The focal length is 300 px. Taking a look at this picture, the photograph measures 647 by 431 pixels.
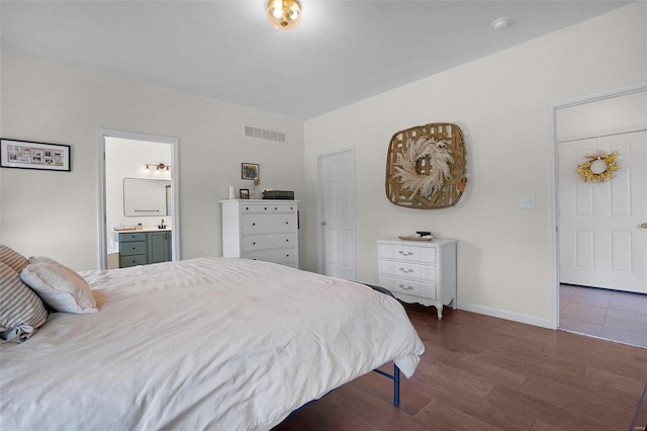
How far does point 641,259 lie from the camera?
362 cm

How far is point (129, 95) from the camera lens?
11.1 feet

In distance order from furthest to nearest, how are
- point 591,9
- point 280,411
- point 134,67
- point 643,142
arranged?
point 643,142 → point 134,67 → point 591,9 → point 280,411

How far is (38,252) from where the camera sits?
9.41ft

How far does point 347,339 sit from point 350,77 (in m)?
2.97

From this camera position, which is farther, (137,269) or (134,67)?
(134,67)

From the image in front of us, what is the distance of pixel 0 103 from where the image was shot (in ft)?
8.89

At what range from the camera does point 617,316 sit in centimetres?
293

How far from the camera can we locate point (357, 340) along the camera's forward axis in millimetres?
1282

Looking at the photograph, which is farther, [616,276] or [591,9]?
[616,276]

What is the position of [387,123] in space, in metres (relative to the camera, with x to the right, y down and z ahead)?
(0.82, -1.17, 3.84)

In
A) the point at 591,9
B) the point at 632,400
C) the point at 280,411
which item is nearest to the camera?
the point at 280,411

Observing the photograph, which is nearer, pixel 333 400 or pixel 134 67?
pixel 333 400

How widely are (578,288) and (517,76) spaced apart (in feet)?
9.91

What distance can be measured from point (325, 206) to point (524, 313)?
9.45 feet

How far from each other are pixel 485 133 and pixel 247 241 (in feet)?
9.58

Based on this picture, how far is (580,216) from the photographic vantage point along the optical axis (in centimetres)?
409

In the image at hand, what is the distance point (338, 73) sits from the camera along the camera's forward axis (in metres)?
3.28

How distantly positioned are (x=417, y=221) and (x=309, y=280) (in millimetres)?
2241

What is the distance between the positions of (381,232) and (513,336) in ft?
5.98

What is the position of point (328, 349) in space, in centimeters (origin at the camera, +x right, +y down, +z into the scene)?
(2, 52, 117)

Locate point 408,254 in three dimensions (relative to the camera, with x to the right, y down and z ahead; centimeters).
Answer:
(88, 40, 311)

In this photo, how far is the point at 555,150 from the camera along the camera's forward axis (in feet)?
8.64
